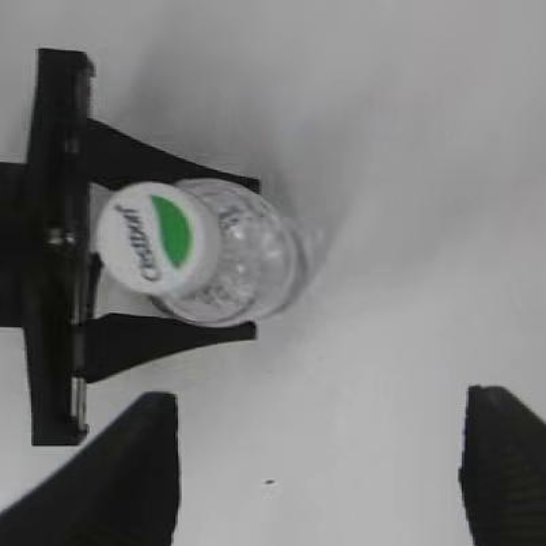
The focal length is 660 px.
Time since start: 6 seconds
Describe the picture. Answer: A black gripper on the left has a clear bottle with a white and green cap between its jaws, above a pale surface, with two dark fingers at the bottom edge.
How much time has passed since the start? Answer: 6 seconds
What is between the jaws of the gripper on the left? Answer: A clear bottle
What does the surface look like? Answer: It is a plain, pale grey or white surface.
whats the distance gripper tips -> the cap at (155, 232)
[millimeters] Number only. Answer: 90
